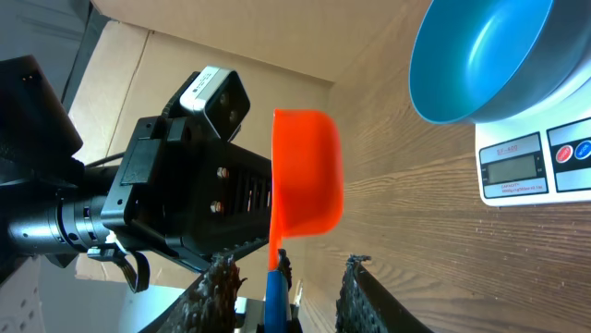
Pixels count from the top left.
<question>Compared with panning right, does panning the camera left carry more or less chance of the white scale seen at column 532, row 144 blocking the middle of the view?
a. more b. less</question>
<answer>b</answer>
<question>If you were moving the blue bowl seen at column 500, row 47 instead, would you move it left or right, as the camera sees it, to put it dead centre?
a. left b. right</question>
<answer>a</answer>
